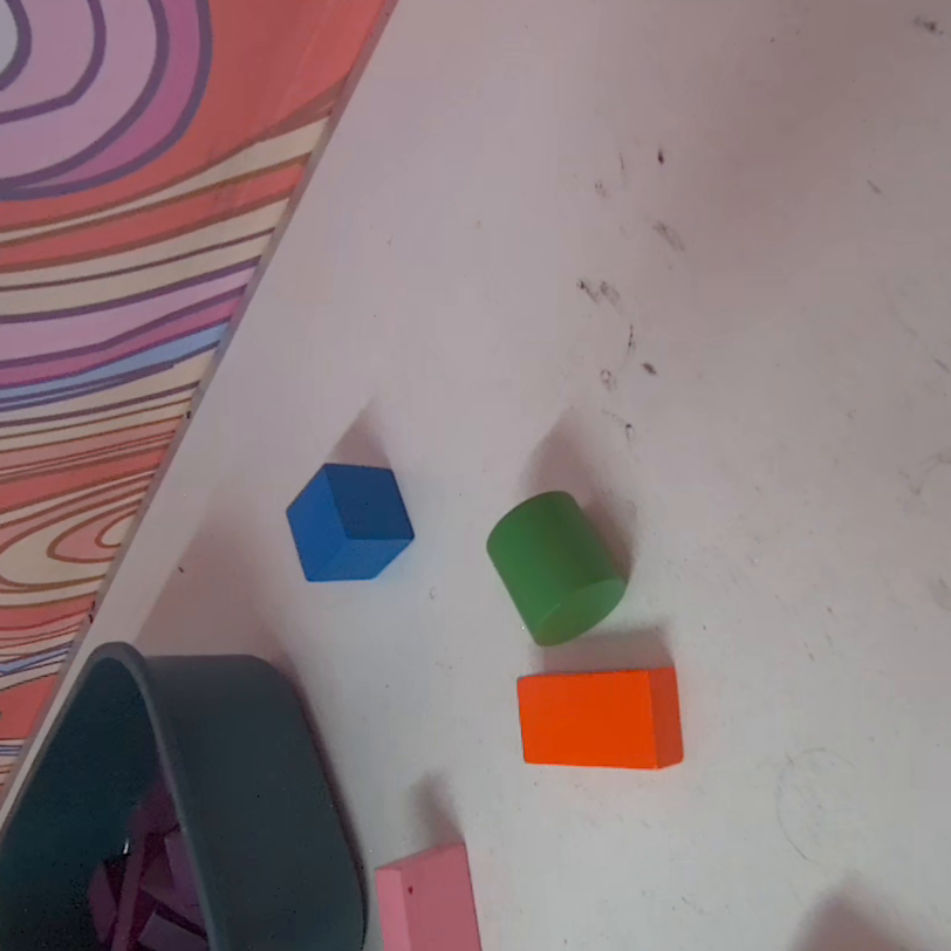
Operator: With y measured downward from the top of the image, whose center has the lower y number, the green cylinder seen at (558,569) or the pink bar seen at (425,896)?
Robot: the green cylinder
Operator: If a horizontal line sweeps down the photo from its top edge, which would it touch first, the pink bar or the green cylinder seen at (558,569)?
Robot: the green cylinder
